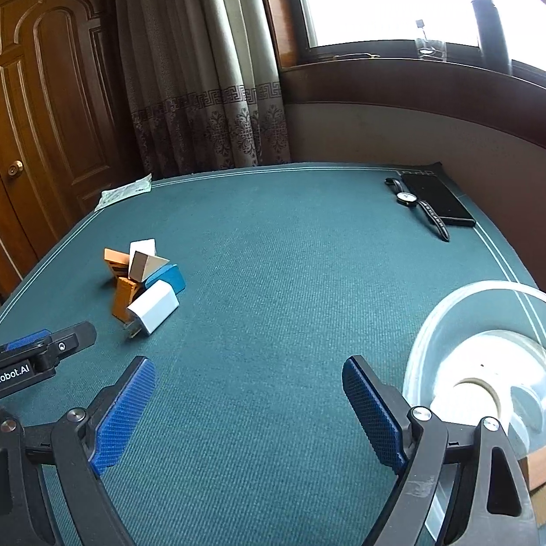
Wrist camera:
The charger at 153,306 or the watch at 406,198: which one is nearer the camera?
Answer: charger
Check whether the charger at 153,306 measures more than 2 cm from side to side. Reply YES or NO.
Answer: YES.
